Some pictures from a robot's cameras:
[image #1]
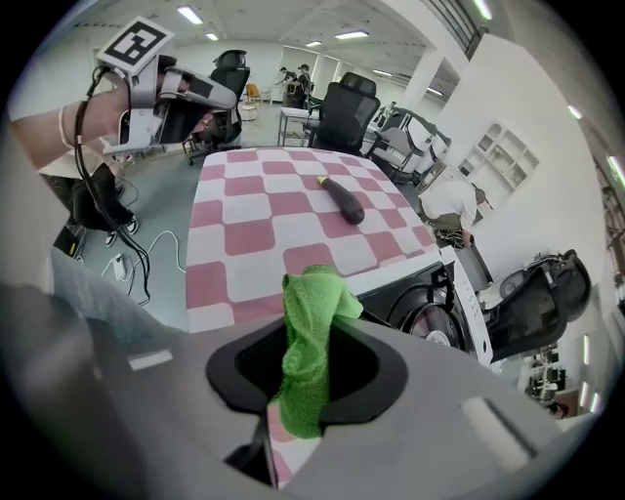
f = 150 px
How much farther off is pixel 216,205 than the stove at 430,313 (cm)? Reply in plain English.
The distance from the camera to pixel 216,205 exceeds that to the stove at 430,313 by 10.5 centimetres.
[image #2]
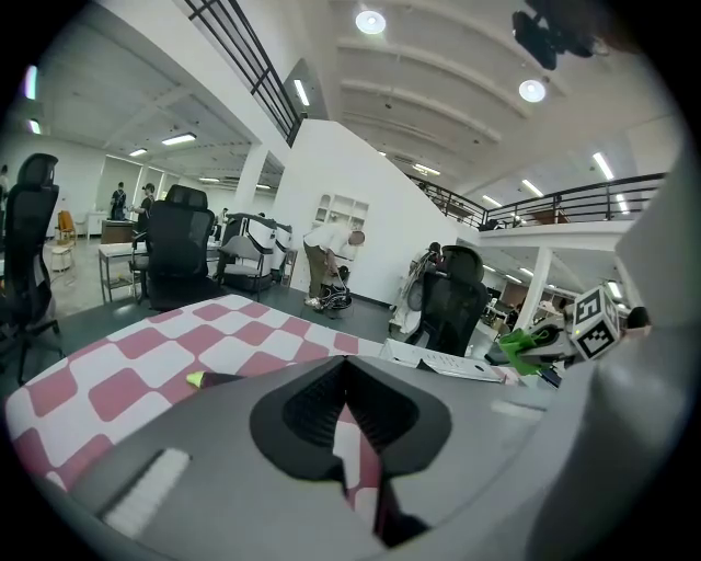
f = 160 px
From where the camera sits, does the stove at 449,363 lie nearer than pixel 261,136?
yes
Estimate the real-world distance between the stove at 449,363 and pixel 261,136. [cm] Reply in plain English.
The real-world distance between the stove at 449,363 and pixel 261,136 is approximately 348.1 centimetres.
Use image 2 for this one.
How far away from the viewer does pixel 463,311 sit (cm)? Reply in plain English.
The photo places pixel 463,311 at a depth of 68.2 centimetres.
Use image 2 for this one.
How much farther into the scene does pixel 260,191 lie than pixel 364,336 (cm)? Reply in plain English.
The additional distance from the camera to pixel 260,191, beyond pixel 364,336, is 305.4 centimetres.
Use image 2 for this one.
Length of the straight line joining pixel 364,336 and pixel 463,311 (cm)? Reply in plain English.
The 3D distance between pixel 364,336 and pixel 463,311 comes to 149.6 centimetres.
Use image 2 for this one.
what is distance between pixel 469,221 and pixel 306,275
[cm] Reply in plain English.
Pixel 306,275 lies at a distance from pixel 469,221 of about 544.4 centimetres.
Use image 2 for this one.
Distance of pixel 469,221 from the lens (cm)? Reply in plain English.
The scene depth at pixel 469,221 is 461.4 centimetres.
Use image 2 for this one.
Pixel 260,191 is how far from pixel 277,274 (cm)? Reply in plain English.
The straight-line distance between pixel 277,274 and pixel 260,191 is 419.3 centimetres.
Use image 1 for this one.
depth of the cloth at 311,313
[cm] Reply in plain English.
The depth of the cloth at 311,313 is 7.5 centimetres.
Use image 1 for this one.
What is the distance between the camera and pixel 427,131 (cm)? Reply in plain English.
The range from the camera to pixel 427,131 is 139.2 centimetres.
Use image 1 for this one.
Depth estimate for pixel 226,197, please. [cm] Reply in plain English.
From the lens, pixel 226,197 is about 26.5 centimetres away.
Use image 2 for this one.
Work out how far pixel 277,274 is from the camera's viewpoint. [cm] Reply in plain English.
The estimated depth of pixel 277,274 from the camera is 281.6 centimetres.
